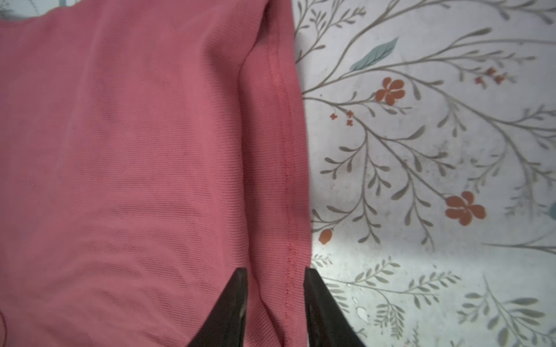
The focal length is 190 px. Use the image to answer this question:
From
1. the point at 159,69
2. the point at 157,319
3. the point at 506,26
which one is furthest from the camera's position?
the point at 157,319

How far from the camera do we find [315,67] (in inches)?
4.98

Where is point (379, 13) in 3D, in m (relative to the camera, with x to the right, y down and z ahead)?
(0.061, -0.087, 0.116)

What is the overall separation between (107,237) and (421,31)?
0.27m

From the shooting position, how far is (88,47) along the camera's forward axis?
0.16m

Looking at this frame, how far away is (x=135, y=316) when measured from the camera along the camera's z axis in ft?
0.55

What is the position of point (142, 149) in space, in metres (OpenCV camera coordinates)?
(-0.101, -0.013, 0.147)

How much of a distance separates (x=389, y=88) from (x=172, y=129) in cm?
14.6

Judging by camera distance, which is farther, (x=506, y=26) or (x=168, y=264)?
(x=168, y=264)

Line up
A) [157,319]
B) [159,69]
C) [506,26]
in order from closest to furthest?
[506,26] < [159,69] < [157,319]

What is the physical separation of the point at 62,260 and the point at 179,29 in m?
0.23

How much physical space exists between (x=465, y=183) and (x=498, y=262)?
0.147 feet

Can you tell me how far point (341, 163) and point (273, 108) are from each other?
2.21 inches

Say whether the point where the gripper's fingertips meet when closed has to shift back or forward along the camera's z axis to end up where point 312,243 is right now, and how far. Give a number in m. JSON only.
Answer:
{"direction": "forward", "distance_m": 0.040}

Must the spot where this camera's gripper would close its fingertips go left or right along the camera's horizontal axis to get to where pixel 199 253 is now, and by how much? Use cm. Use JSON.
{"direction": "left", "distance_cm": 5.6}

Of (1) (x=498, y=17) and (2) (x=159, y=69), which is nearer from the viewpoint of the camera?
(1) (x=498, y=17)

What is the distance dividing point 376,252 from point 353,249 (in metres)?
0.01

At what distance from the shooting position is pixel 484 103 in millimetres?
106

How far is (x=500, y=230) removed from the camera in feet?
0.35

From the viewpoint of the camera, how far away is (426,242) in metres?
0.12

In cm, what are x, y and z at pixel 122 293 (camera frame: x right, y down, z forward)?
(-13.5, 10.2, 17.0)

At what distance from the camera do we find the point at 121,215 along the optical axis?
0.16 m

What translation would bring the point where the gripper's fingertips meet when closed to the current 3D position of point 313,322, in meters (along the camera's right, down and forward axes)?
(0.016, 0.007, -0.017)

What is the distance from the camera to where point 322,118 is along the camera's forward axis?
127mm

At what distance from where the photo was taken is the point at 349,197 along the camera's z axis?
0.13m

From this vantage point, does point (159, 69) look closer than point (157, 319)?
Yes

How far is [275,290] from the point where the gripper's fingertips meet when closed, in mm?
54
